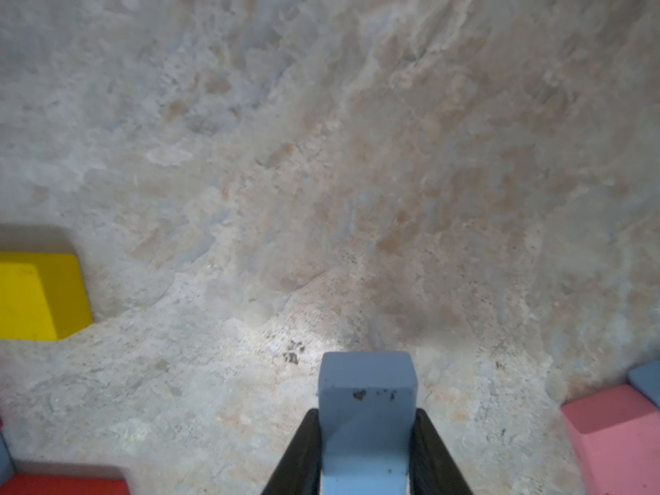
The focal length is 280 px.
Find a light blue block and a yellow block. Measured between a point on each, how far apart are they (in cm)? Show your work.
Light blue block: pixel (368, 382), depth ≈ 7.7 cm
Yellow block: pixel (55, 305), depth ≈ 10.8 cm
Difference across the image ≈ 12.3 cm
Depth difference = 10.8 - 7.7 = 3.1 cm
Straight-line distance = sqrt(difference across the image^2 + depth difference^2) = sqrt(12.3^2 + 3.1^2) = 12.7 cm
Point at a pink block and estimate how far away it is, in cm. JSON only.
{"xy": [613, 421], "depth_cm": 10.8}
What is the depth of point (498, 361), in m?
0.118
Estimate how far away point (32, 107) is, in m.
0.101
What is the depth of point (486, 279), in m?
0.109
